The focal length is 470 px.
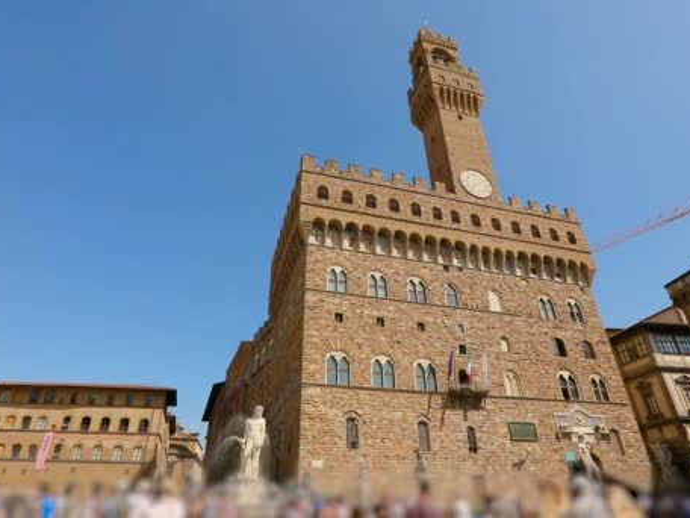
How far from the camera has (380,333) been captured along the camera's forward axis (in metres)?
23.5

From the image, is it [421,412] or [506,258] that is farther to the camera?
[506,258]

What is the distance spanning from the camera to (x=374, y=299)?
24.4 meters

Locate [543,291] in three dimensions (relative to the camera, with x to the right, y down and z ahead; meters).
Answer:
(12.00, 1.96, 28.25)

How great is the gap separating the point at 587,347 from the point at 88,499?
85.2ft

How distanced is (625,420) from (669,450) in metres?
5.24

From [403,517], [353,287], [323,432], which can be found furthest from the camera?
[353,287]

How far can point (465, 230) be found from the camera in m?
28.1

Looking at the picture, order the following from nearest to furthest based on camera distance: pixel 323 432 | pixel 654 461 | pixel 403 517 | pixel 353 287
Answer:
1. pixel 403 517
2. pixel 323 432
3. pixel 353 287
4. pixel 654 461

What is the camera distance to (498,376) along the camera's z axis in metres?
24.1

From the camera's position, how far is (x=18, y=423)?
1730 inches

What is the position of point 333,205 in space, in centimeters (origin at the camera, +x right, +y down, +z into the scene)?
(-61, -298, 2603)

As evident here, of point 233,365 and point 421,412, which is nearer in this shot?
point 421,412

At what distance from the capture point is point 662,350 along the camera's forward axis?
32449 millimetres

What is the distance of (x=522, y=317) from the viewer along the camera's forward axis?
26619 mm

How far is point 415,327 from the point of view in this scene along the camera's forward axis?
24.3 metres

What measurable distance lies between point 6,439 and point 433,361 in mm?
41866

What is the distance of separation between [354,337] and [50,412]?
37328 millimetres

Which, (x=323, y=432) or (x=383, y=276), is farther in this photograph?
(x=383, y=276)

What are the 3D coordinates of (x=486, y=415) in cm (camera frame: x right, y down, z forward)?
(678, 749, 2244)

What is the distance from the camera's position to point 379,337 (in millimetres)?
23416

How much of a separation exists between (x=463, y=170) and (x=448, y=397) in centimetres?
1560

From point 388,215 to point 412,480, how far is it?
16.0 m
